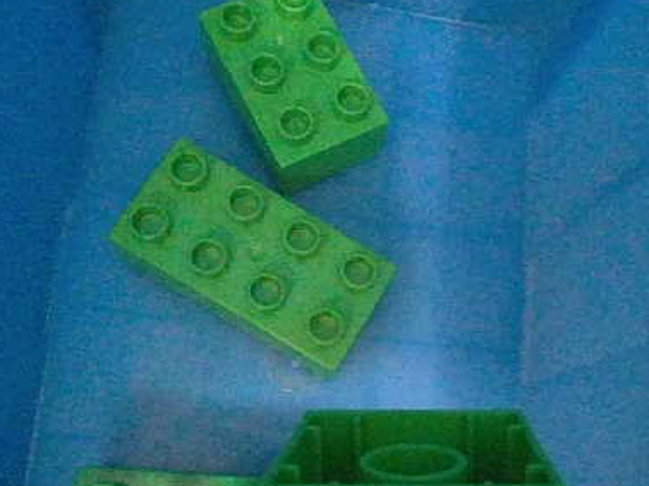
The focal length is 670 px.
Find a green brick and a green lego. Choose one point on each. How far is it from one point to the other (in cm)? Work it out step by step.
Green brick: at (227, 239), depth ≈ 16.6 cm
Green lego: at (285, 66), depth ≈ 17.5 cm
Difference in the image plane ≈ 4.8 cm
Depth difference = 17.5 − 16.6 = 0.9 cm
Total distance = √(difference in the image plane² + depth difference²) = √(4.8² + 0.9²) = 4.9 cm
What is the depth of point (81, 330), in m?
0.17
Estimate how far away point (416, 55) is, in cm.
20.1
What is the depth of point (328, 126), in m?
0.17
